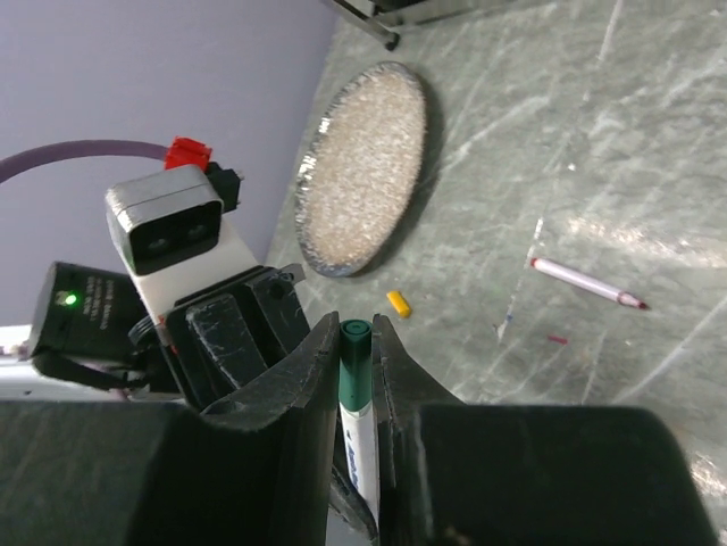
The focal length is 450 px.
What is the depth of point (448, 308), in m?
0.41
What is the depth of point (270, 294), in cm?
21.5
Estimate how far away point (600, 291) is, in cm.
29.7
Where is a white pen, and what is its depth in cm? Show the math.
Location: (559, 272)
Edges: (532, 261), (649, 308)
Size in pixels = sqrt((649 - 532)^2 + (308 - 261)^2) = 126 px
Real size: about 8.6 cm
Distance = focal length * real size / size in pixels = 450 * 8.6 / 126 = 30.7 cm
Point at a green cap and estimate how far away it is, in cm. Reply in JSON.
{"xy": [354, 383], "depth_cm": 14.9}
